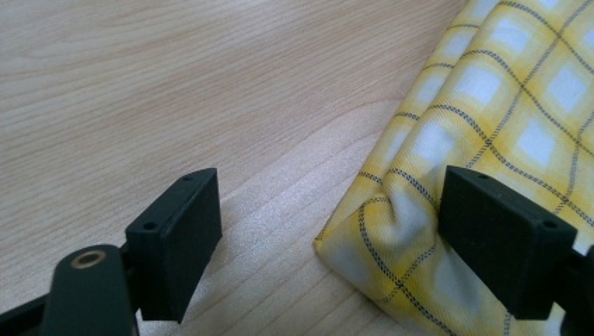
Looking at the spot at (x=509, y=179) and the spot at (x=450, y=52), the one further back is the spot at (x=450, y=52).
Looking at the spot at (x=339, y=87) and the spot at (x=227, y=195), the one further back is the spot at (x=339, y=87).
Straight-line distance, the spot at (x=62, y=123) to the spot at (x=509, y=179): 16.8 centimeters.
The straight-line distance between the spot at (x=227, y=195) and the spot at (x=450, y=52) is 11.4 centimeters.
